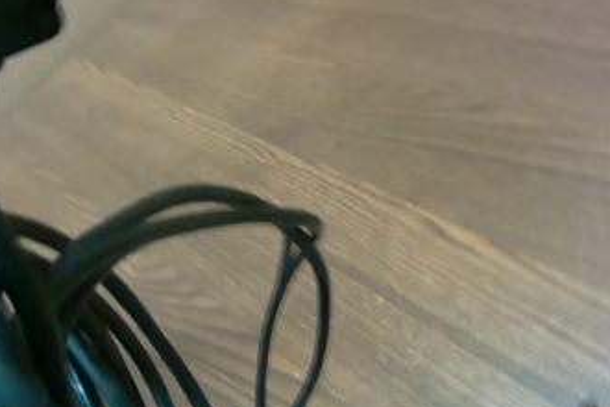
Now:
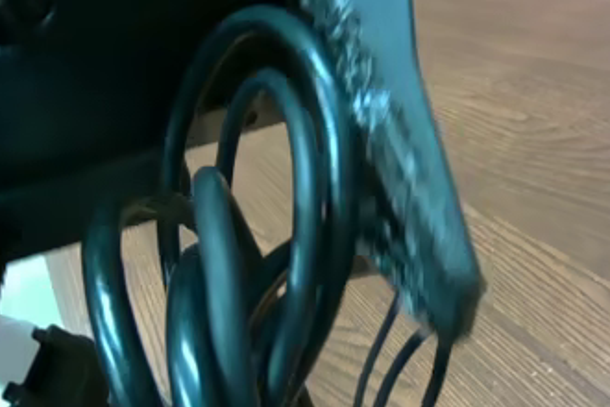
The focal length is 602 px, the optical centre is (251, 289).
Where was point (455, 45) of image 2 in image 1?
[264, 2]
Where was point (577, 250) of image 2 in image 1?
[392, 184]
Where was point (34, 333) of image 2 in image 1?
out of view
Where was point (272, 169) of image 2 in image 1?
[100, 145]
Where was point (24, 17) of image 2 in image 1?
moved
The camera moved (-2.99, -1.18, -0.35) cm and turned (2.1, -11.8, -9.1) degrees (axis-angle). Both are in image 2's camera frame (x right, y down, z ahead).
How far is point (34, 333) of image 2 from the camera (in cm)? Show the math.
Match in image 1: out of view, so can't triangulate
Estimated depth ≈ 41.8 cm
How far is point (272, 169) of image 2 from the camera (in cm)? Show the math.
Match in image 1: (100, 145)
Lens distortion: small
With the camera's turn undone = (100, 145) rotated by (-2.1, 11.8, 9.1) degrees = (249, 160)
Shift in x = 249 − 272 = -23 px
Pixels from centre = 249 − 251 = -2 px
Depth = (focal length × move right − pixels from centre × move ahead) / shift = (602 × (-2.99) − (-2) × (-0.35)) / (-23) = (-1799.98 − 0.7) / (-23) = -1800.68 / (-23) = 78.3 cm
